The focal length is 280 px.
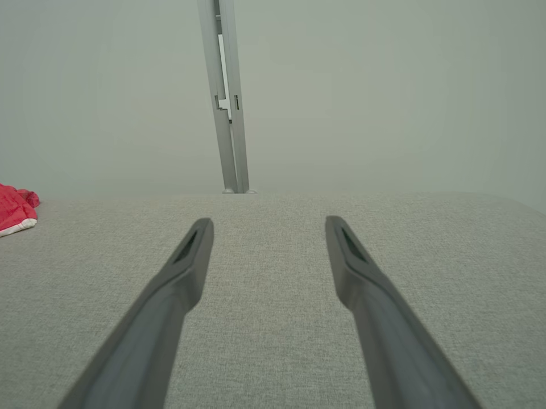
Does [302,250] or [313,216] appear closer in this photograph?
[302,250]

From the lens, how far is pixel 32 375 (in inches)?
8.01

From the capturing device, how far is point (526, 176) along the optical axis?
2.452 feet

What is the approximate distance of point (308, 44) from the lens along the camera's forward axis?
637 mm

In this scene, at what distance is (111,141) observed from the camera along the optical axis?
2.561 ft

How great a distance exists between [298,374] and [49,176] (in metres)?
0.99

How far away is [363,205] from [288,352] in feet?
0.88

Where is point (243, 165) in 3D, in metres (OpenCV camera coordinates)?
(-0.081, -0.108, 0.782)

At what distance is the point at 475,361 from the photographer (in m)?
0.21

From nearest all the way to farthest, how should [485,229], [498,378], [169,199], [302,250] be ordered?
[498,378] → [302,250] → [485,229] → [169,199]

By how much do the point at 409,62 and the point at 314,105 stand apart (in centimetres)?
22.6

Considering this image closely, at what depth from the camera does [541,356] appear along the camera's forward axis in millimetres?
210

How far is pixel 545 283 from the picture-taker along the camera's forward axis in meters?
0.28

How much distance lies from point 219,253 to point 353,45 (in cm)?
57.1

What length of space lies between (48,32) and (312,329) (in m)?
0.91

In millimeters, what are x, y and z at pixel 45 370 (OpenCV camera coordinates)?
(-179, 132, 207)

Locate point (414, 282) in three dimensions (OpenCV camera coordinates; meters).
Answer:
(0.139, 0.076, 0.281)

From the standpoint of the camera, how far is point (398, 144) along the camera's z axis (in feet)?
2.39

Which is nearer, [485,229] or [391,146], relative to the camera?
[485,229]

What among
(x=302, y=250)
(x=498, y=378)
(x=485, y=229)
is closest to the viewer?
(x=498, y=378)

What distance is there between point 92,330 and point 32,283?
0.394 ft

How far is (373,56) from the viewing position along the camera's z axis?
25.27 inches

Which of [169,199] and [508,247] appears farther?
[169,199]
